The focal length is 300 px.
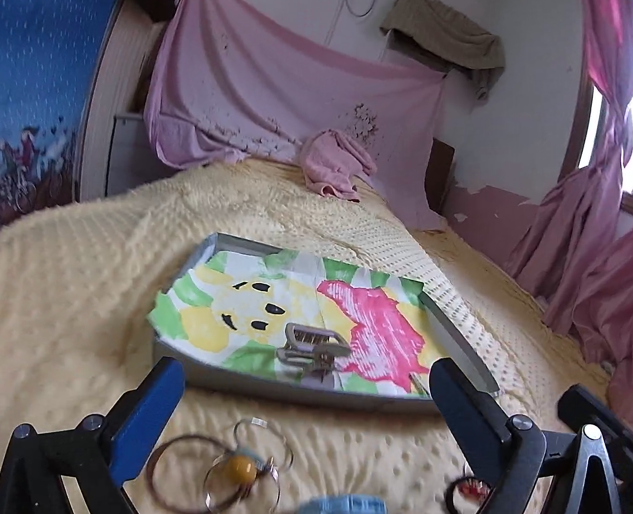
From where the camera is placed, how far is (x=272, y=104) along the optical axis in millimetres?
1371

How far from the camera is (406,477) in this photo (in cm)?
17.0

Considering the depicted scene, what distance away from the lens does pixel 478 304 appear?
758 millimetres

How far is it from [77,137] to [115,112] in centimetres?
32.0

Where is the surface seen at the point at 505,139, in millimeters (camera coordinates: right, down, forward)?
(1059, -676, 1317)

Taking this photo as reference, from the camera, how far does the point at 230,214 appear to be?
1.685 feet

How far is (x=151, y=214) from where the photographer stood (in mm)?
410

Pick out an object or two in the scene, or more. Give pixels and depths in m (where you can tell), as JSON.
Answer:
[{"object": "bed", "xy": [49, 306]}, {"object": "amber bead", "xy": [240, 469], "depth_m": 0.128}, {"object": "grey tray", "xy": [235, 380], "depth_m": 0.184}, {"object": "grey hair clip", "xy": [312, 349], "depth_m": 0.231}]

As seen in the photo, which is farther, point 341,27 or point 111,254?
point 341,27

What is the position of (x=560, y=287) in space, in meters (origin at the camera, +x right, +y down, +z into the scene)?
(0.809, 0.084, 0.725)

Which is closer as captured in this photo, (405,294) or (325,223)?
(405,294)

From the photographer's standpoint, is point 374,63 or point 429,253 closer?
point 429,253

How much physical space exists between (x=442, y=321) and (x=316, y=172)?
35.11 inches

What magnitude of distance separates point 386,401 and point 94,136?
55.89 inches

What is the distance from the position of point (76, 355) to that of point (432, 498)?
0.952 feet

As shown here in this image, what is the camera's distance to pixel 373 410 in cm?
21.7

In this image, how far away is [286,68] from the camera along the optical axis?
1388 millimetres

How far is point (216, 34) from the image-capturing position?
1.19 metres
